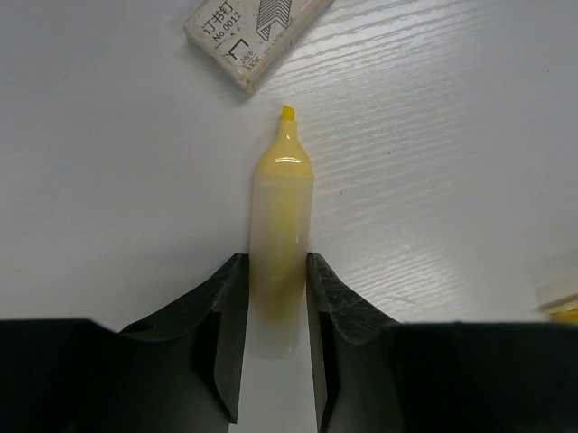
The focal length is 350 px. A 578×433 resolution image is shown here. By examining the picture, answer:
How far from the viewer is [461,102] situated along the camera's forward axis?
0.147 meters

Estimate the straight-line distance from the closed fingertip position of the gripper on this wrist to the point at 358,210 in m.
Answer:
0.040

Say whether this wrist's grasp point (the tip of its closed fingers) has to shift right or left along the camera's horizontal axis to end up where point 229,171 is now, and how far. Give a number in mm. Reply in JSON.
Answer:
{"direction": "left", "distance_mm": 20}

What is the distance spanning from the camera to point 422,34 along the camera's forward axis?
0.142m

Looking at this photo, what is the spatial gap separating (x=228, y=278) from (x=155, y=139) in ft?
0.224

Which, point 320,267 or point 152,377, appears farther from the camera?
point 320,267

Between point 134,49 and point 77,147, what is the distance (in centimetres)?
4.5

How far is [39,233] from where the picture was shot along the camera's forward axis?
144mm

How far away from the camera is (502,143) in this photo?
0.494ft

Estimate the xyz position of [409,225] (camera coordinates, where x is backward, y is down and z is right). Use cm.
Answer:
(-15.3, 0.2, 5.1)

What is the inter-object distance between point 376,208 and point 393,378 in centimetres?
12.2

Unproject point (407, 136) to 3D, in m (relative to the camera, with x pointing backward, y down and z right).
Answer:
(-0.148, -0.036, 0.049)

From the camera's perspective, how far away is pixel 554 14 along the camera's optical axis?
0.472 ft

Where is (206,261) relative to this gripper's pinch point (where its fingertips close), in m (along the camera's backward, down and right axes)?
(-0.001, 0.001, -0.030)

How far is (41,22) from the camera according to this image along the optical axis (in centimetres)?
13.2

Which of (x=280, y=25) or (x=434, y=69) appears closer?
(x=280, y=25)

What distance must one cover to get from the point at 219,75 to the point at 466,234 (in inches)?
4.90

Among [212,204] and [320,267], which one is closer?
[320,267]

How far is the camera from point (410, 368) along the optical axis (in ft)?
0.104

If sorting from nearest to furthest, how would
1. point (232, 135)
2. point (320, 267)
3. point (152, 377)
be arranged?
point (152, 377) → point (320, 267) → point (232, 135)

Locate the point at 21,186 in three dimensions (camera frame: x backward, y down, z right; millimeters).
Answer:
(-141, -14, -109)

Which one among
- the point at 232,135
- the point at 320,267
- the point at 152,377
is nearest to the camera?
the point at 152,377

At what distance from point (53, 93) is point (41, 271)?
72 mm

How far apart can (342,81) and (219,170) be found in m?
0.062

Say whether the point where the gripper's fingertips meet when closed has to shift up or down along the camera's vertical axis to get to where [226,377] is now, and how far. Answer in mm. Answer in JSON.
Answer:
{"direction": "down", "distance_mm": 24}

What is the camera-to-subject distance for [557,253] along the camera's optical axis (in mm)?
160

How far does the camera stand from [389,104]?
0.145 meters
